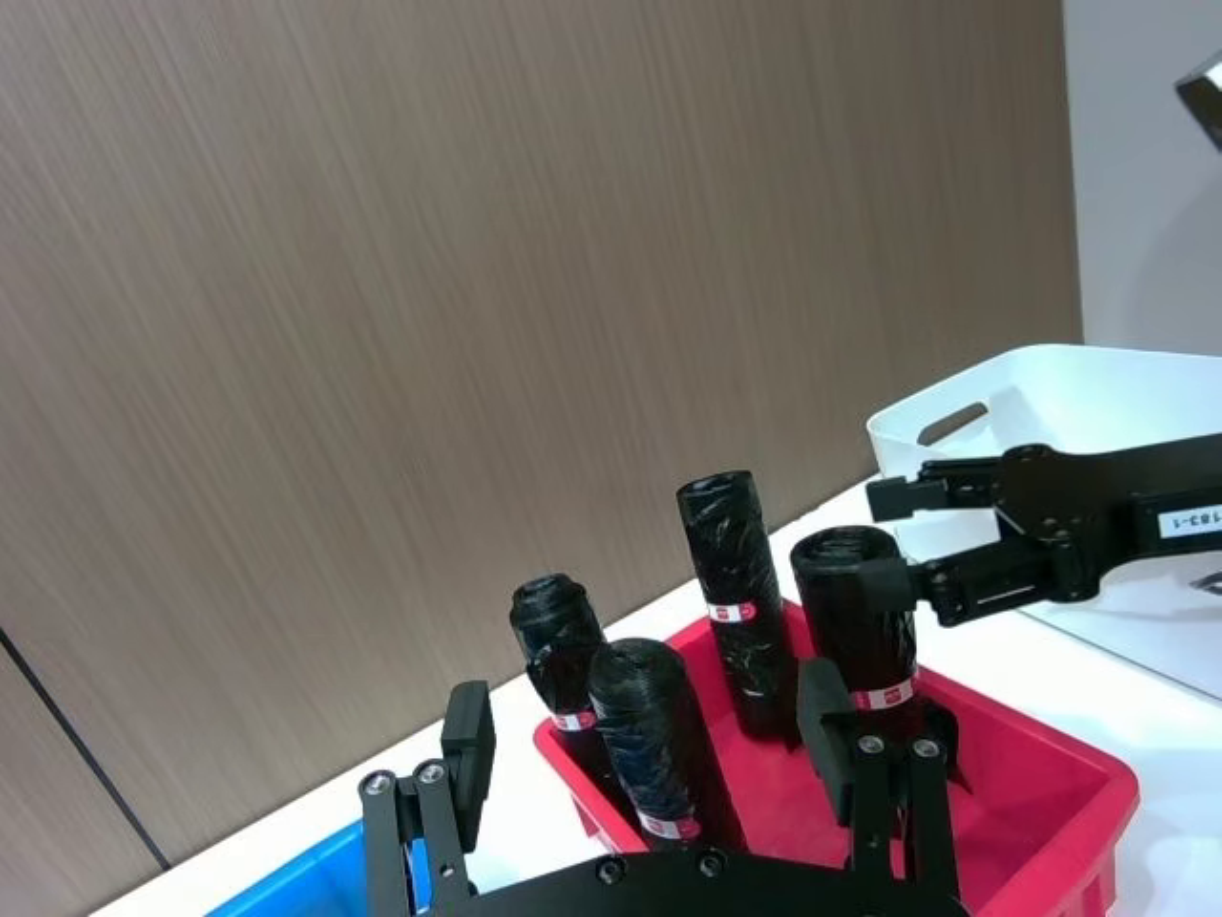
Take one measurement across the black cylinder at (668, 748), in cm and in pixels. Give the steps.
Physical size: about 4.1 cm
Edge pixels: (614, 767), (708, 735)
Apparent size = sqrt((708 - 614)^2 + (767 - 735)^2) = 99 px
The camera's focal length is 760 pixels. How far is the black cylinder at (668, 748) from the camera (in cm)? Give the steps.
Depth = focal length * physical size / apparent size = 760 * 4.1 / 99 = 31.5 cm
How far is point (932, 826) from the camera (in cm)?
14.5
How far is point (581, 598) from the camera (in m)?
0.388
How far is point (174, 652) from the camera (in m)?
0.491
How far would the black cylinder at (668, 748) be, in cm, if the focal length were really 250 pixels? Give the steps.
Depth = focal length * physical size / apparent size = 250 * 4.1 / 99 = 10.4 cm
